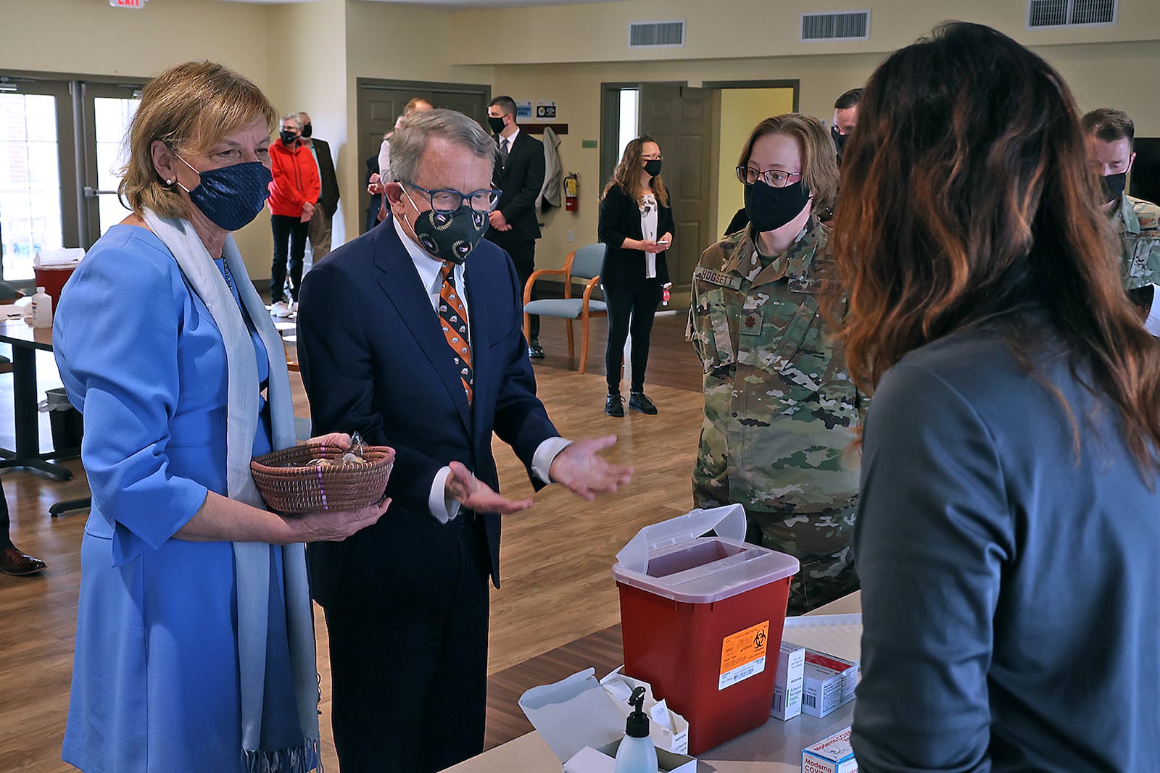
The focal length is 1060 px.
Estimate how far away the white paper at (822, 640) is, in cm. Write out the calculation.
Edges: (782, 632), (861, 638)
True span ≈ 13.9 cm
Span in pixels = √((861 − 782)² + (638 − 632)²) = 79 px
Depth = focal length × true span / span in pixels = 1060 × 13.9 / 79 = 186.5 cm
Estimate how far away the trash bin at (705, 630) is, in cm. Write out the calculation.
Edges: (698, 510), (698, 755)
True span ≈ 36.8 cm
Span in pixels = 755 − 510 = 245 px
Depth = focal length × true span / span in pixels = 1060 × 36.8 / 245 = 159.2 cm
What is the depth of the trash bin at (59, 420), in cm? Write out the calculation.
Edges: (52, 388), (75, 453)
True span ≈ 34.5 cm
Span in pixels = √((75 − 52)² + (453 − 388)²) = 69 px
Depth = focal length × true span / span in pixels = 1060 × 34.5 / 69 = 530.0 cm
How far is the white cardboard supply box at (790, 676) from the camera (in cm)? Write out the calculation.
Edges: (795, 644), (784, 720)
True span ≈ 12.1 cm
Span in pixels = √((795 − 784)² + (720 − 644)²) = 77 px
Depth = focal length × true span / span in pixels = 1060 × 12.1 / 77 = 166.6 cm
